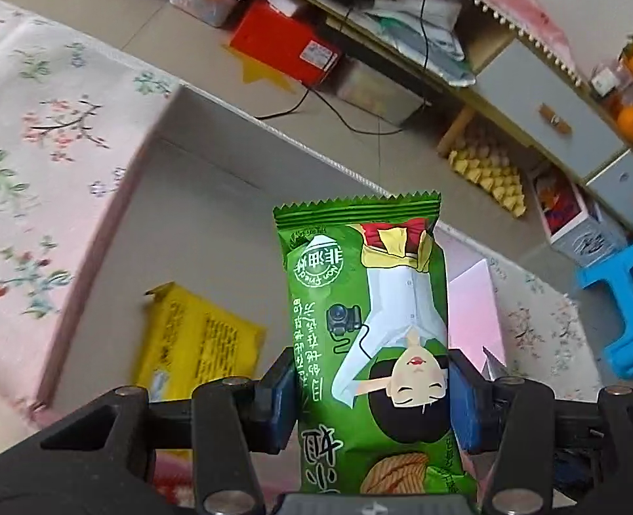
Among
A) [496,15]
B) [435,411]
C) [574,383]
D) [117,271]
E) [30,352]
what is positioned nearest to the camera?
[435,411]

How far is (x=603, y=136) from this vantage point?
1077mm

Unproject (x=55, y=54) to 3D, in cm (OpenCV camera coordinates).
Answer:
(-17.9, -13.2, 27.4)

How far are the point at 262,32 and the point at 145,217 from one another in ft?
2.748

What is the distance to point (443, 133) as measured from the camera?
129.8cm

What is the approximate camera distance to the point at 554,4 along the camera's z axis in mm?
1076

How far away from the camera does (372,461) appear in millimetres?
120

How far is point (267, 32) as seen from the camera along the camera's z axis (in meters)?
0.963

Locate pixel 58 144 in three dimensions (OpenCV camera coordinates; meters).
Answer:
(-0.150, -0.063, 0.248)

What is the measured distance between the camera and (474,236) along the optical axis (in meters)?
1.115

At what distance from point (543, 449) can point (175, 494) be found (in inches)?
5.34

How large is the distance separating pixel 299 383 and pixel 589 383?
42.2 centimetres

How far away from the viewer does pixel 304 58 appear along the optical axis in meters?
1.006

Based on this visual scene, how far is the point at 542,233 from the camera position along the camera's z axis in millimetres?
1353

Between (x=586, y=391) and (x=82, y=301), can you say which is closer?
(x=82, y=301)

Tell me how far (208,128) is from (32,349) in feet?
0.534

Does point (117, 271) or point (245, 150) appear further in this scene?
point (245, 150)
